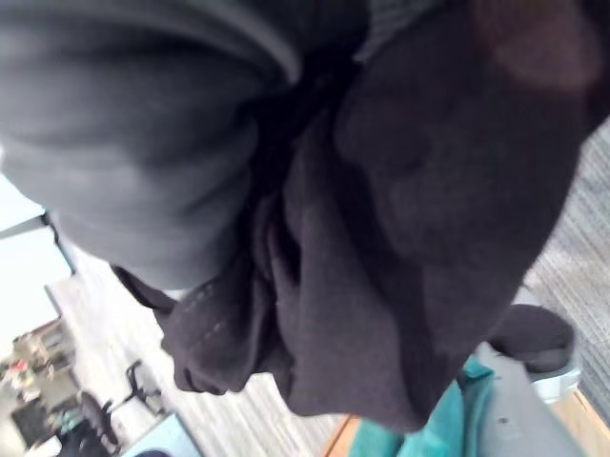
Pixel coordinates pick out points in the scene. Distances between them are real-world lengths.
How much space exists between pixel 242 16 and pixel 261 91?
17 millimetres

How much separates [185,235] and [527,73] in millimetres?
106

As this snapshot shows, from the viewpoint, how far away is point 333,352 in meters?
0.080

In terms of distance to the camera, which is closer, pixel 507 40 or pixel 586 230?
pixel 507 40

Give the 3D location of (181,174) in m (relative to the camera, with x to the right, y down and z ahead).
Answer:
(-0.025, -0.016, 0.069)

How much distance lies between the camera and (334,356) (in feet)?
0.263

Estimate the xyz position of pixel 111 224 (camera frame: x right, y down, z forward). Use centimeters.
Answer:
(-4.6, -0.5, 7.8)

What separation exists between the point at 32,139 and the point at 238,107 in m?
0.043

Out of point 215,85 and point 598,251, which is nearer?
point 215,85

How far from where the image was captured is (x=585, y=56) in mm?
80

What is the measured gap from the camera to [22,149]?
64mm

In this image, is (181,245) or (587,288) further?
(587,288)

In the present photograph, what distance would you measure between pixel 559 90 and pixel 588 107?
0.038 feet

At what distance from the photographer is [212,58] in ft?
0.198

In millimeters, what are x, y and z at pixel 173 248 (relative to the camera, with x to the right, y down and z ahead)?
(-32, 2, 82)

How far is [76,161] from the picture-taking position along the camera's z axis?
64 millimetres

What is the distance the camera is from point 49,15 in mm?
60

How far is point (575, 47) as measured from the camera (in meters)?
0.078

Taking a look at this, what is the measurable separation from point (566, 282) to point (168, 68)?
0.908m

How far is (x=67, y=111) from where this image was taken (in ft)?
0.185

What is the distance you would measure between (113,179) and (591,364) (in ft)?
3.448
